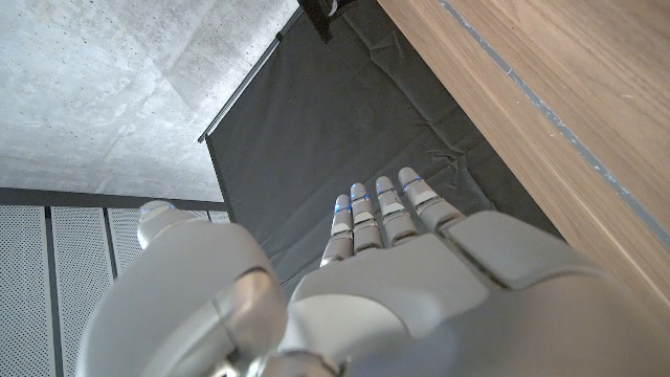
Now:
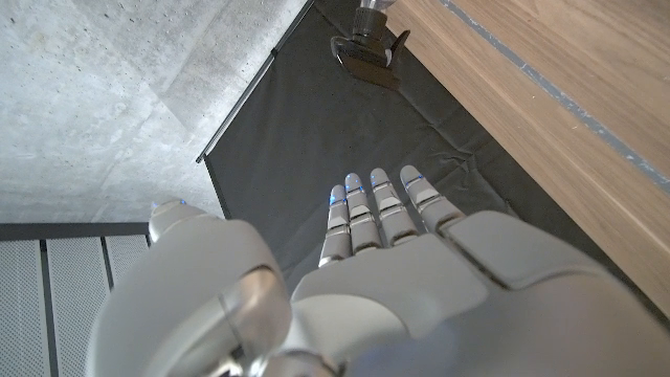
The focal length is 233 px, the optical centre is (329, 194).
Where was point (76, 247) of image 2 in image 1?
[79, 216]
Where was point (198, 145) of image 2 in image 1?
[200, 124]
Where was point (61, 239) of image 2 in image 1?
[65, 207]
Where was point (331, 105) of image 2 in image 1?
[331, 94]
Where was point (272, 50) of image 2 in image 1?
[277, 34]
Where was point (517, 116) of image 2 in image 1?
[505, 120]
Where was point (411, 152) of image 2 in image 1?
[406, 147]
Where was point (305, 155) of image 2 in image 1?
[303, 143]
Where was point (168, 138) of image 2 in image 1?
[170, 116]
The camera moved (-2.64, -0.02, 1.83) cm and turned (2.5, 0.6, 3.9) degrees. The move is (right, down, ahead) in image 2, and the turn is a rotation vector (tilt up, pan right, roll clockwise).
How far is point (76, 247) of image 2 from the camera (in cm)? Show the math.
In image 1: (79, 216)
Lens distortion: small
With the camera's turn undone = (79, 216) rotated by (-2.5, -0.6, -3.9) degrees = (74, 244)
Parallax in y = 244 - 247 = -3 px, too small to triangulate
Estimated depth ~ 106.9 cm
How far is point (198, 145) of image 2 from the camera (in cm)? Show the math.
In image 1: (200, 124)
Lens distortion: small
With the camera's turn undone = (200, 124) rotated by (-2.5, -0.6, -3.9) degrees = (194, 143)
Parallax in x = 194 - 198 = -4 px, too small to triangulate
Estimated depth ~ 114.3 cm
